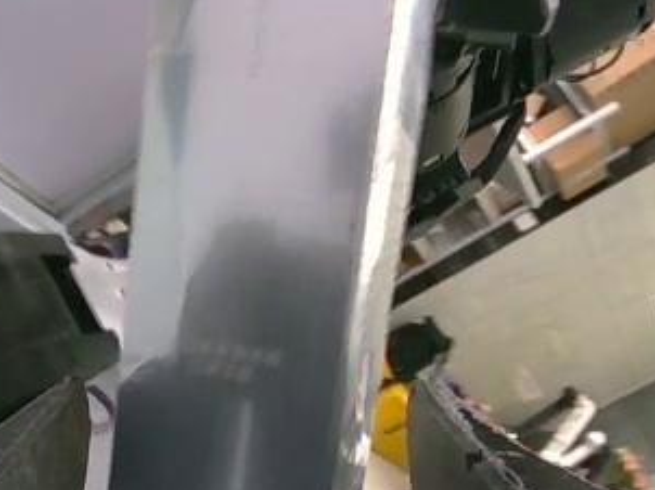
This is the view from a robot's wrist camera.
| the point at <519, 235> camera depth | 4368 millimeters |
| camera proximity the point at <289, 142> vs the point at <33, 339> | the point at <289, 142> |
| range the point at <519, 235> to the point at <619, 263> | 551 millimeters |
